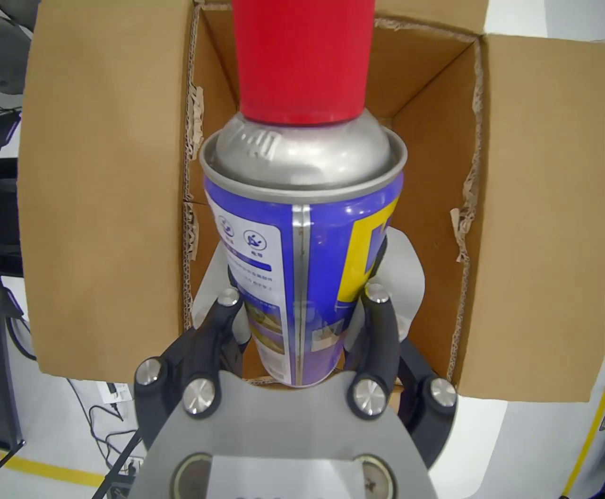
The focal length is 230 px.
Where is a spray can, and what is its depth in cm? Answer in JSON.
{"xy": [303, 182], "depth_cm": 5.5}
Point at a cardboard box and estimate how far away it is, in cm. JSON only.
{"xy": [498, 120], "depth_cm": 16.3}
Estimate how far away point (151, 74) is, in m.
0.148
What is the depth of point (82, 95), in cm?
14.3
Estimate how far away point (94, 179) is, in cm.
15.0
